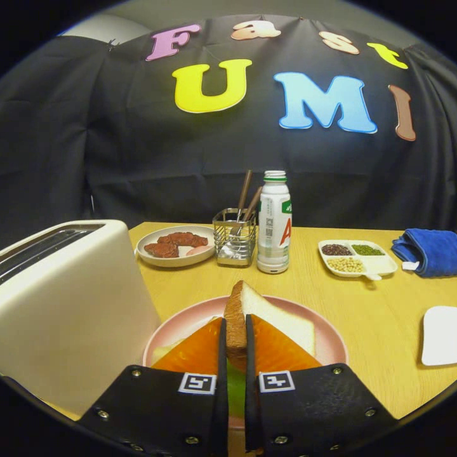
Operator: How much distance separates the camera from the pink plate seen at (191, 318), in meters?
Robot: 0.245 m.
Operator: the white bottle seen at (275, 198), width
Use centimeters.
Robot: Somewhere near 5.7 cm.
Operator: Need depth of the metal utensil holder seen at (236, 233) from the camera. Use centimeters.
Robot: Looks like 39.8 cm.
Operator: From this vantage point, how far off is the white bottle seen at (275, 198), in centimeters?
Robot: It's 32.5 cm away.
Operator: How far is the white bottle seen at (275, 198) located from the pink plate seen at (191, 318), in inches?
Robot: It's about 9.4 in.
